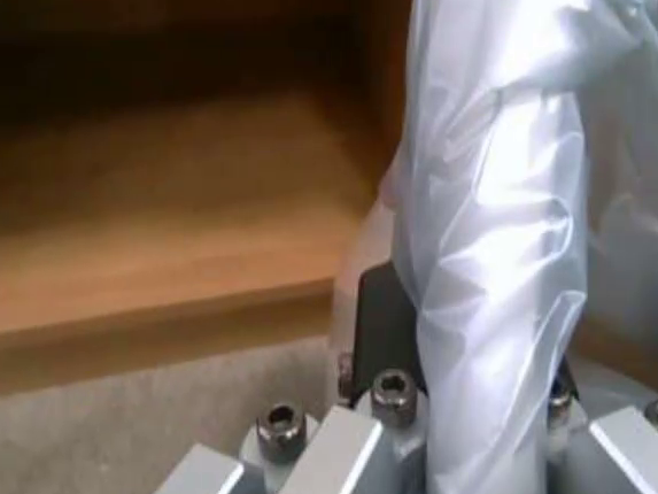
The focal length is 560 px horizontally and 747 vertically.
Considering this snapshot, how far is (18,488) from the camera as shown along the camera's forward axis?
0.42 m

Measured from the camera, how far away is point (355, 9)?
59.9 cm

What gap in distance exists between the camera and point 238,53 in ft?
1.98

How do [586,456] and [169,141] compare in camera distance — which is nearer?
[586,456]

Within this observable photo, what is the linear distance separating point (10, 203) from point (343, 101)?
0.30 m

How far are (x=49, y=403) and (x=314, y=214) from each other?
0.769ft

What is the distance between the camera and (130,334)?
0.45m

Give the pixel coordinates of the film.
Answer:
(502, 175)

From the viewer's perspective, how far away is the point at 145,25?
62.9cm

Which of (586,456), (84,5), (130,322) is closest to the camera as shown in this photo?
(586,456)

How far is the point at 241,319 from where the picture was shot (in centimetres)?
46.4

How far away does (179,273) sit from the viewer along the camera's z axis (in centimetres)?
43.9

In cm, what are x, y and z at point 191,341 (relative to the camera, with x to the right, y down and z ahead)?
(-11.0, 5.8, 46.7)

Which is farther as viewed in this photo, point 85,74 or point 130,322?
point 85,74

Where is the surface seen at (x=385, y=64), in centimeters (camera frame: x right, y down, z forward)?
(5.4, -12.8, 52.2)

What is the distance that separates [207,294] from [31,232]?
0.15 meters

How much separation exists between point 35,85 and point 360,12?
1.063ft

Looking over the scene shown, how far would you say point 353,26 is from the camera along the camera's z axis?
0.62m
